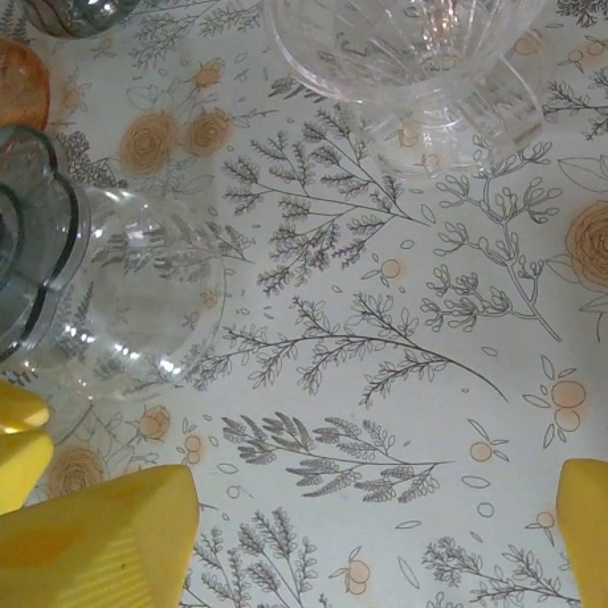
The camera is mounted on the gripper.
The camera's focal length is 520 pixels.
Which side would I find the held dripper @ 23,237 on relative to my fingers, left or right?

Left.

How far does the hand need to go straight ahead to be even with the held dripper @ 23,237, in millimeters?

About 87 millimeters.

